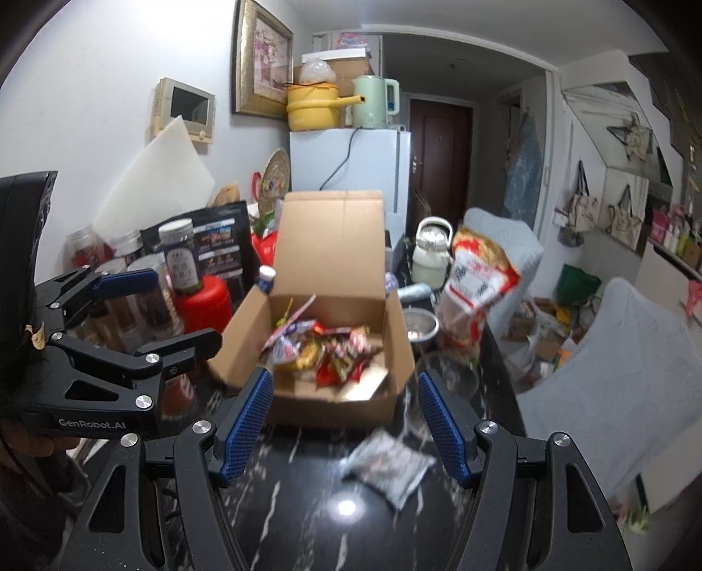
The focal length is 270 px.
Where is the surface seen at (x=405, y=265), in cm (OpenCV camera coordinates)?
(19.5, -11.3, 87.1)

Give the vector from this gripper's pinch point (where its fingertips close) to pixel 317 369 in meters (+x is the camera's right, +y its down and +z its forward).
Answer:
(-0.048, 0.079, 0.308)

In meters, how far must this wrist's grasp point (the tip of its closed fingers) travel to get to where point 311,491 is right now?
0.263

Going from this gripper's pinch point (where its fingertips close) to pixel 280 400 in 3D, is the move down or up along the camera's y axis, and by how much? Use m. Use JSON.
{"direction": "down", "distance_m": 0.094}

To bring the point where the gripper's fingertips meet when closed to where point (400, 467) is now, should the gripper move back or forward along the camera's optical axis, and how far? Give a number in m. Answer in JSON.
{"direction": "forward", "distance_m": 0.148}

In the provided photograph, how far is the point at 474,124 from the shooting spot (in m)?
2.839

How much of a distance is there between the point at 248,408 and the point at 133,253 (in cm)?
41.6

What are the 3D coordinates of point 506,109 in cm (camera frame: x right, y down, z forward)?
(185.1, -218.4, 211.4)

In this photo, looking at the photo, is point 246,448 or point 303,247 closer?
point 246,448

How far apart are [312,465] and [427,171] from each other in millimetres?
3928

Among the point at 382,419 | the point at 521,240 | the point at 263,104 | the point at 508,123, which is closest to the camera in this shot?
the point at 382,419

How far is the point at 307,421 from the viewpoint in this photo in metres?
0.356

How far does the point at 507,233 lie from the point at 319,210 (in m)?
0.591

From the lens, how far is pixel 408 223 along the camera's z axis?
1.286 m

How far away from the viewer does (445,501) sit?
0.852 feet

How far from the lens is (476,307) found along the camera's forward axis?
1.345ft

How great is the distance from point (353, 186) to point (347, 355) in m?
0.863

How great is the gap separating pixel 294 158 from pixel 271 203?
415 millimetres

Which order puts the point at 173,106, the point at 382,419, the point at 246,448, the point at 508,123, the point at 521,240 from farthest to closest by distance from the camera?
1. the point at 508,123
2. the point at 521,240
3. the point at 173,106
4. the point at 382,419
5. the point at 246,448

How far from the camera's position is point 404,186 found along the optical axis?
1043mm

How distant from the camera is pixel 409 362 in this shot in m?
0.332

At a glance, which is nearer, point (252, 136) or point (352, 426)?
point (352, 426)

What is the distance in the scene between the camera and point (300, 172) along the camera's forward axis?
1070mm

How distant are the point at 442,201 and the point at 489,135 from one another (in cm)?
124.6

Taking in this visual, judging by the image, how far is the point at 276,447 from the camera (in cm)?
33.8

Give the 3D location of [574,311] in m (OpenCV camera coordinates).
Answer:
(1.751, 0.090, 1.526)

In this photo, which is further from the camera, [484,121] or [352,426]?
[484,121]
